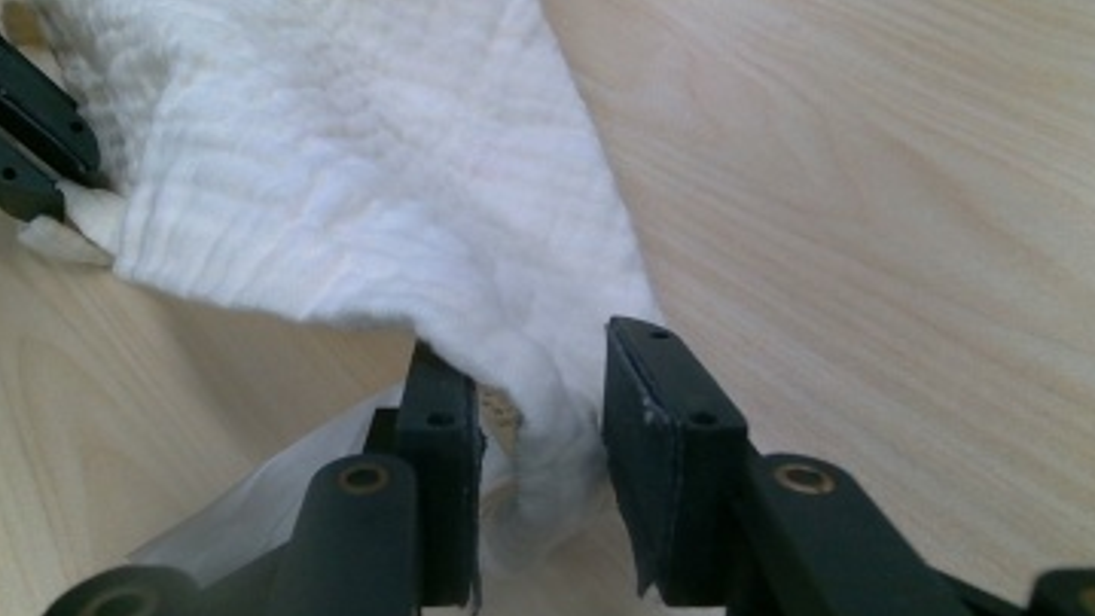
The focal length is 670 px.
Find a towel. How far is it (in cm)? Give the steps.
Location: (333, 111)
Opposite edges: (176, 295), (604, 163)
Apparent span = sqrt((604 - 176)**2 + (295 - 163)**2) = 448 px
Actual span ~ 10.6 cm
Depth = focal length * actual span / apparent span = 670 * 10.6 / 448 = 15.9 cm
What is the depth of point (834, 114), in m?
0.164
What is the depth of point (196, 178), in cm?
15.9
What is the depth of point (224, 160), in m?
0.159
